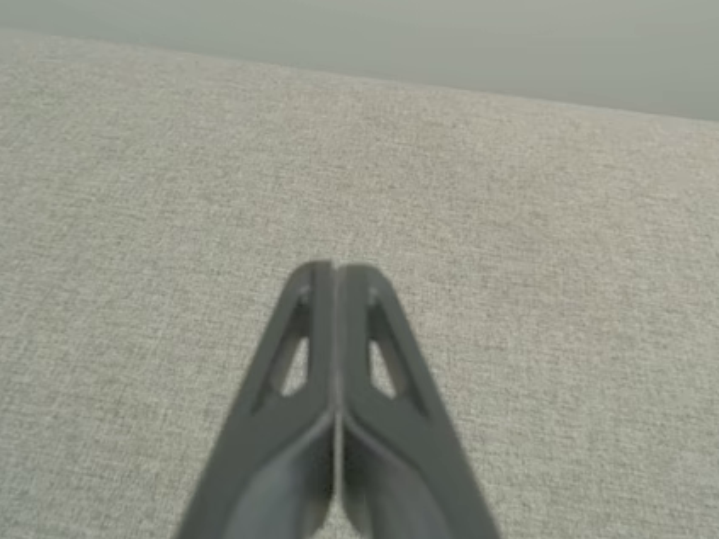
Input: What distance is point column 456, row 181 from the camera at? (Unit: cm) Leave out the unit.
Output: 37.0
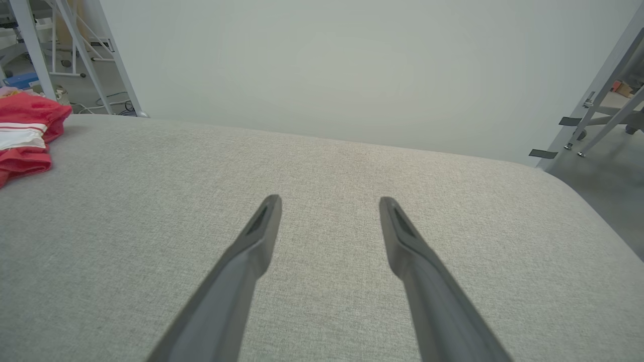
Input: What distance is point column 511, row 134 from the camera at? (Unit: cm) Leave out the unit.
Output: 60.1
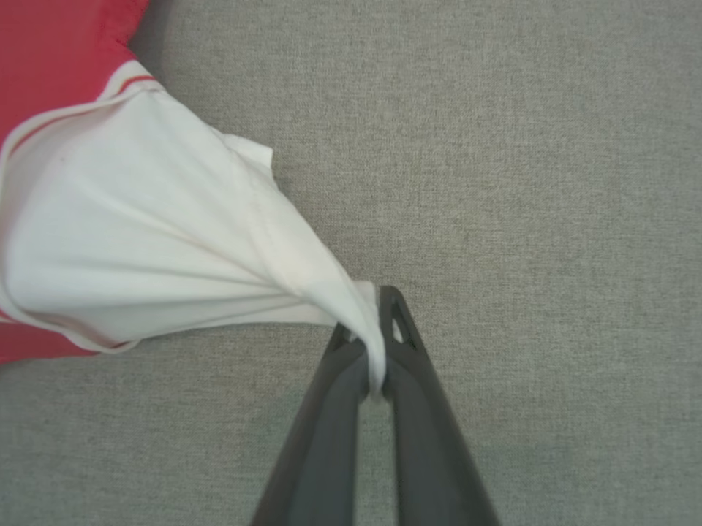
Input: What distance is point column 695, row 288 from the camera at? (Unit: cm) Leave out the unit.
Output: 15.8
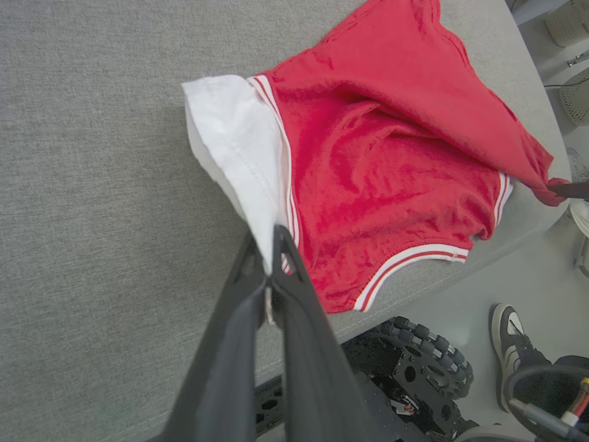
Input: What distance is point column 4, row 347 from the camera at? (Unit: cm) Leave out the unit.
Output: 13.3
